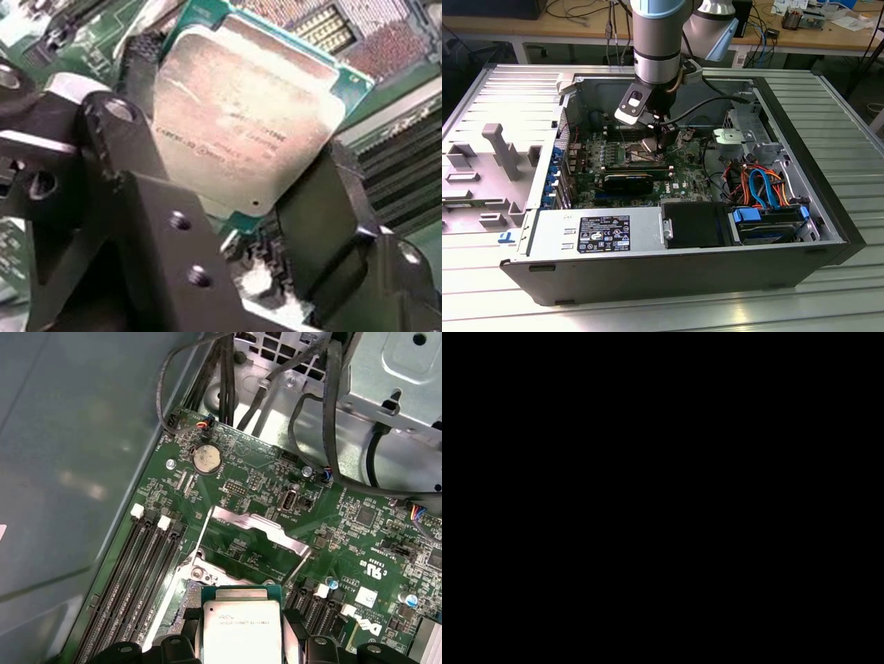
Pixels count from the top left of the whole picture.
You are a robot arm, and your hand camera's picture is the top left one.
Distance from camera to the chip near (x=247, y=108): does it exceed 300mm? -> No
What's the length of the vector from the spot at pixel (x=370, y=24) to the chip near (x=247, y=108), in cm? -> 6.2cm
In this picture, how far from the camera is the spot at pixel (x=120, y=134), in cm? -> 11.1cm
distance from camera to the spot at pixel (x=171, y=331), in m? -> 0.071m
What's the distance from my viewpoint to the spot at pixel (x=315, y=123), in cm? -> 14.6cm
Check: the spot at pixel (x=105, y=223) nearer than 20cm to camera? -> Yes
